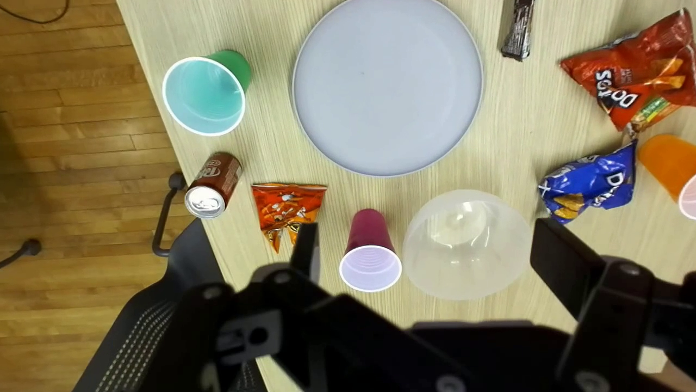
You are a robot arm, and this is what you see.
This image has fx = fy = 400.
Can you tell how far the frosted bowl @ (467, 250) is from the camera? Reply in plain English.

The camera is separated from the frosted bowl @ (467, 250) by 71.1 centimetres.

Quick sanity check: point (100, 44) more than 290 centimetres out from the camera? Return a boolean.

False

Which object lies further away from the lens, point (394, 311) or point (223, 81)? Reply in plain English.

As for point (394, 311) and point (223, 81), the farther away is point (394, 311).

